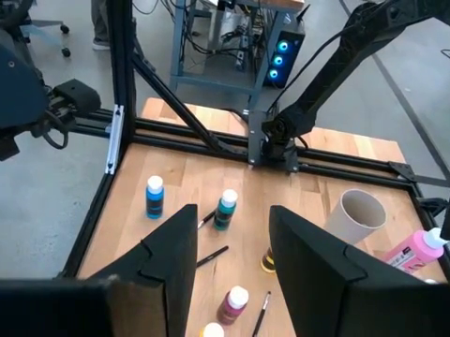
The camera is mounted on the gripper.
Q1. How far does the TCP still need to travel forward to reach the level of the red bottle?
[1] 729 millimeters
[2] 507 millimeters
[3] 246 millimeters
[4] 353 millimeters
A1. 3

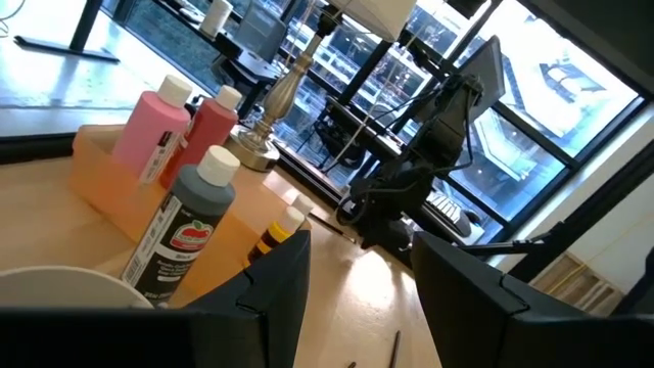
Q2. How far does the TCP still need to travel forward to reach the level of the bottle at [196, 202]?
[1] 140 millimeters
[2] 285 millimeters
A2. 1

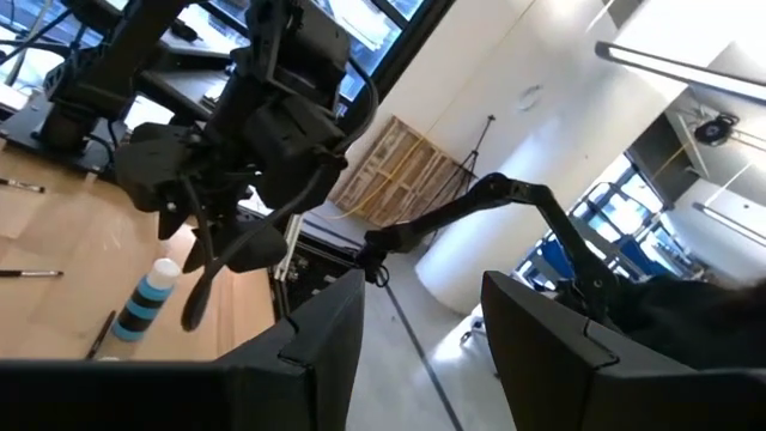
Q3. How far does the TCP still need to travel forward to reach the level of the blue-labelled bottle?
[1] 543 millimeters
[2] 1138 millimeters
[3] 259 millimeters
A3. 3

